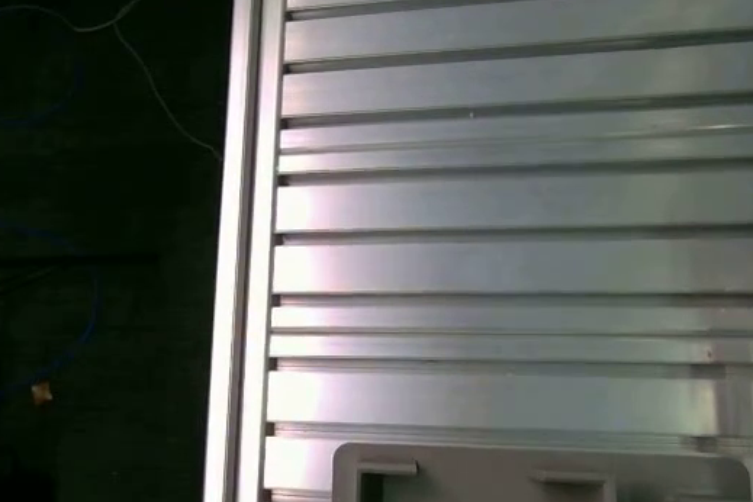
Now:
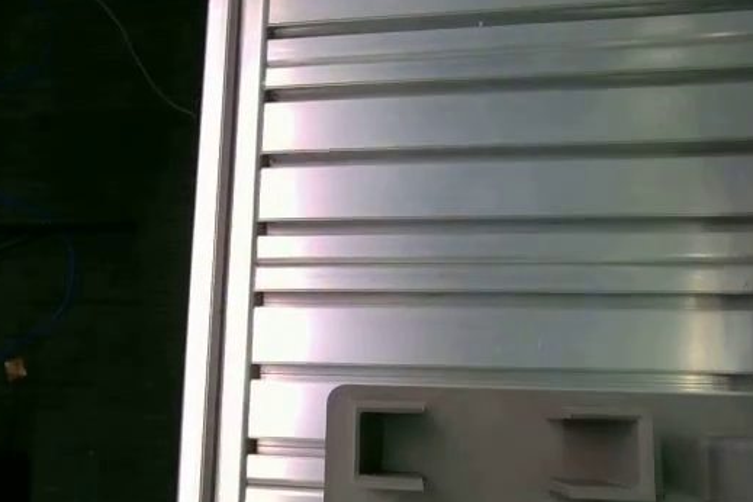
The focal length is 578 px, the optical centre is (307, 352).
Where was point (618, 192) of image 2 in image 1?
[597, 268]
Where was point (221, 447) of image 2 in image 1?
[239, 497]
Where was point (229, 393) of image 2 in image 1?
[247, 449]
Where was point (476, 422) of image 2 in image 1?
[468, 477]
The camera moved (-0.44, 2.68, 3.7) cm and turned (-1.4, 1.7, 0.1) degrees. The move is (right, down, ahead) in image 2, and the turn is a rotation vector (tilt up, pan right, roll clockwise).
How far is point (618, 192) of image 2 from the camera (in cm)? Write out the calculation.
Same point in image 1: (597, 268)
Lens distortion: small
With the camera's turn undone = (597, 268) rotated by (1.4, -1.7, -0.1) degrees = (577, 254)
Shift in y = 254 - 192 = 62 px
Pixels from centre = 254 - 352 = -98 px
Depth = (focal length · move down - pixels from centre · move ahead) / shift = (578 · 2.68 - (-98) · 3.7) / 62 = (1549.04 - (-362.6)) / 62 = 1911.64 / 62 = 30.8 cm
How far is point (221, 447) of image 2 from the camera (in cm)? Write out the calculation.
Same point in image 1: (239, 497)
Lens distortion: small
With the camera's turn undone = (239, 497) rotated by (1.4, -1.7, -0.1) degrees = (222, 483)
Shift in y = 483 - 447 = 36 px
Pixels from centre = 483 - 352 = 131 px
Depth = (focal length · move down - pixels from centre · move ahead) / shift = (578 · 2.68 - 131 · 3.7) / 36 = (1549.04 - 484.7) / 36 = 1064.34 / 36 = 29.6 cm
